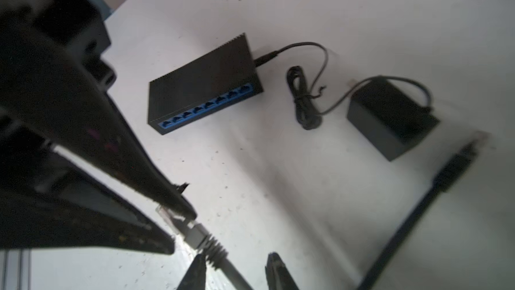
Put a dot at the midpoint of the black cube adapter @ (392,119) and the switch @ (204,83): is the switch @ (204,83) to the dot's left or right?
left
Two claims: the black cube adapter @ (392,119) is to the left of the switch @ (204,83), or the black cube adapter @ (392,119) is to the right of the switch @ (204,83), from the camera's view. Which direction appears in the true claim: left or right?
right
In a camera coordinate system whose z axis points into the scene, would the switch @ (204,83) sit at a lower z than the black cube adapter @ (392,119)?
no
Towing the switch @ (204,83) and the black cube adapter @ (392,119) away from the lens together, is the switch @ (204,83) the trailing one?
no
